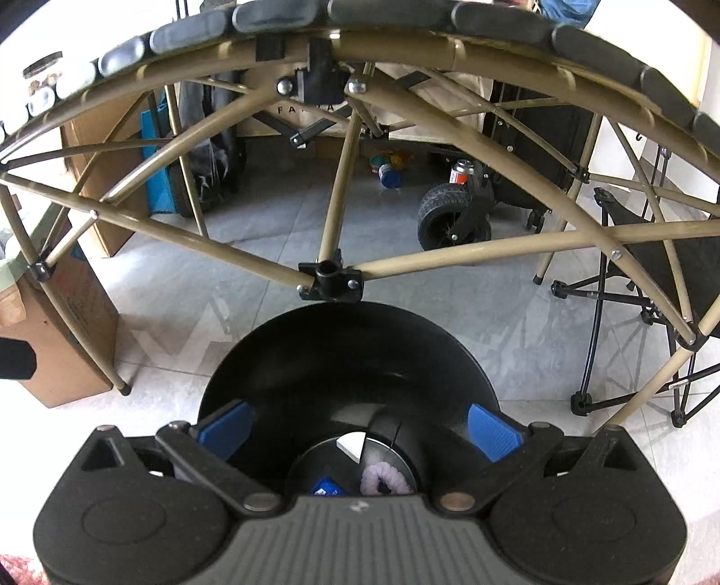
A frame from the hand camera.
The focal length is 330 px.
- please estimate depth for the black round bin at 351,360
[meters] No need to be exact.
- 0.32 m
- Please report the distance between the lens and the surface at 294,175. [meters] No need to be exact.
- 1.04 m
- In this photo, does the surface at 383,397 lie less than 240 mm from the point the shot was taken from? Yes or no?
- No
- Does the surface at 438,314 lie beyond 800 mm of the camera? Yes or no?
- No
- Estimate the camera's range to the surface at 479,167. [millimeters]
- 637 mm
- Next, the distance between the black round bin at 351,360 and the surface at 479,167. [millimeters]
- 558 mm
